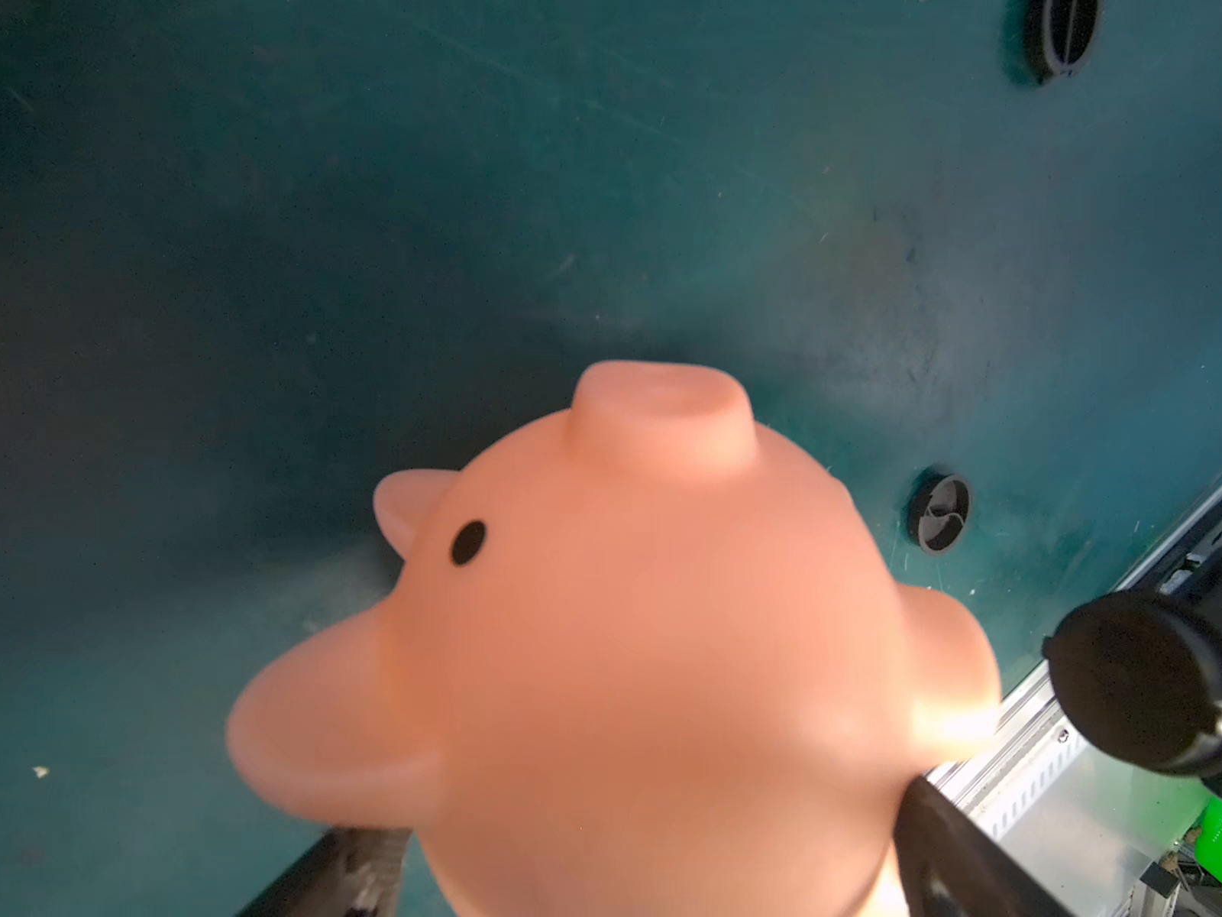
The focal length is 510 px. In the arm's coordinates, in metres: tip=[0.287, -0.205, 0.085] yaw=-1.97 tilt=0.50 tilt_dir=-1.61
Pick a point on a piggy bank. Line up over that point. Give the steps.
Piggy bank: at (623, 597)
Spot straight below the gripper: (544, 588)
Error right in the picture ≈ -0.009 m, ignoring height (the point only appears right of the landing spot because of the viewpoint)
Error up in the picture ≈ 0.040 m
Picture right, in the arm's axes = (cos(yaw), sin(yaw)) = (cos(-1.97), sin(-1.97)) = (-0.389, -0.921)
Picture up, in the arm's axes = (-sin(yaw), cos(yaw)) = (0.921, -0.389)
Move = error right × picture right + error up × picture up = -0.009 × (-0.389, -0.921) + 0.040 × (0.921, -0.389) = (0.040, -0.007) m
Goal = tip + move = (0.287, -0.205) + (0.040, -0.007) = (0.327, -0.212) m
Distance to move = √(0.040² + (-0.007)²) = 0.041 m
Lined up to begin with (within 0.02 m)? 0.041 ≥ 0.02, so no
